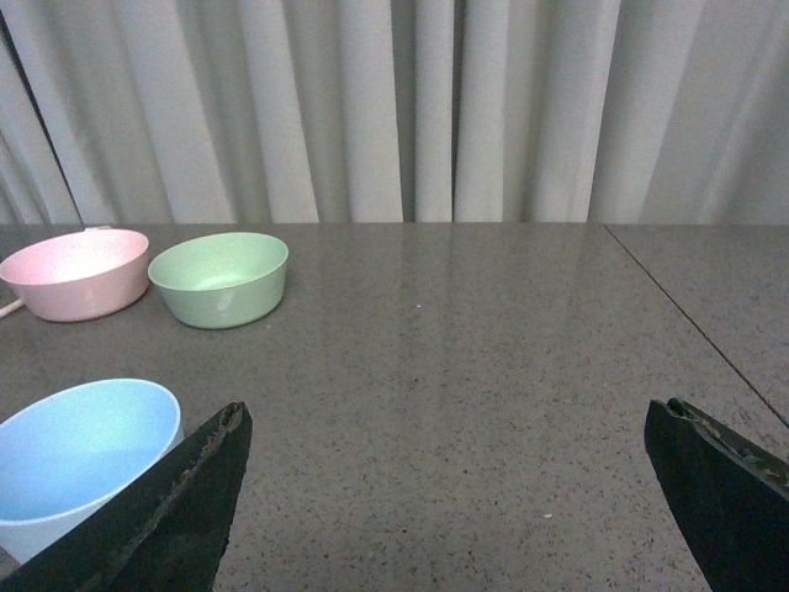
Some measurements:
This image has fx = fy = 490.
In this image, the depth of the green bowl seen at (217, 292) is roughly three hundred eighty-one millimetres.
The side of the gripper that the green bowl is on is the left.
